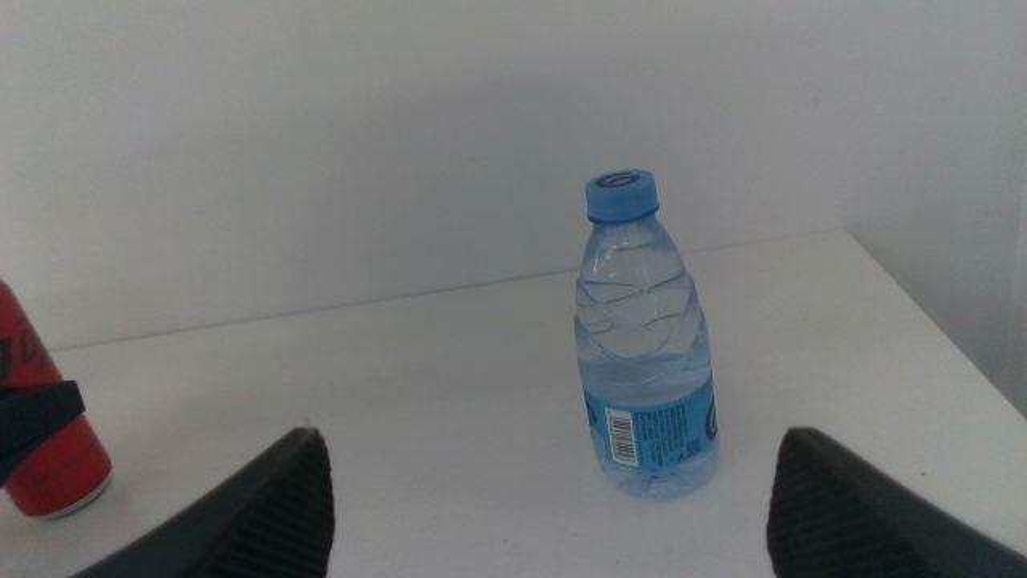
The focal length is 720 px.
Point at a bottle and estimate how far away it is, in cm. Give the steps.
Location: (639, 320)
Edge pixels: (626, 171), (657, 497)
Apparent size = sqrt((657 - 626)**2 + (497 - 171)**2) = 327 px
True size ~ 16.2 cm
Distance = focal length * true size / apparent size = 720 * 16.2 / 327 = 35.7 cm
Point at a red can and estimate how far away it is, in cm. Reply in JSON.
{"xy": [61, 476], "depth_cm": 45.2}
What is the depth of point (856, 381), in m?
0.43
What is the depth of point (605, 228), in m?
0.33
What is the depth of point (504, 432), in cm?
44.5
